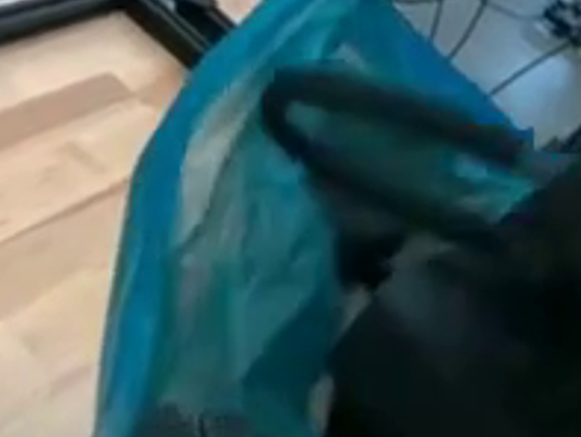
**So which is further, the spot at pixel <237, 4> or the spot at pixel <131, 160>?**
The spot at pixel <237, 4>.

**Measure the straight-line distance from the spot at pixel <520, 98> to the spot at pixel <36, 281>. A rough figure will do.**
254 cm.

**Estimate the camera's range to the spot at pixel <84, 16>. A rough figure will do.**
77 cm.

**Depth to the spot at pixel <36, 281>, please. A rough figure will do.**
55 cm.

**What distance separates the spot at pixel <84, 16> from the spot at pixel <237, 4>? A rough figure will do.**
21 cm.

